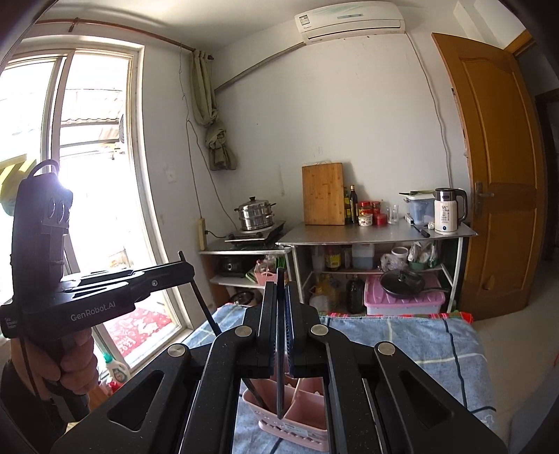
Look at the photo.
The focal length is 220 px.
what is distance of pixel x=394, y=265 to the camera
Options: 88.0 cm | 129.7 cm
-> 129.7 cm
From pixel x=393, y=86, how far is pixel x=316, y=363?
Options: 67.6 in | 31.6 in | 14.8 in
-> 67.6 in
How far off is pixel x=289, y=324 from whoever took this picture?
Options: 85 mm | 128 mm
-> 85 mm
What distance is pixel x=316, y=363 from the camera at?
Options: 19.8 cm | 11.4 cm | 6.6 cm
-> 6.6 cm
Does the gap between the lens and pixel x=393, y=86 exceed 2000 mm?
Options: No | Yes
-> No
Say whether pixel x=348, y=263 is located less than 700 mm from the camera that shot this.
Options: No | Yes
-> No
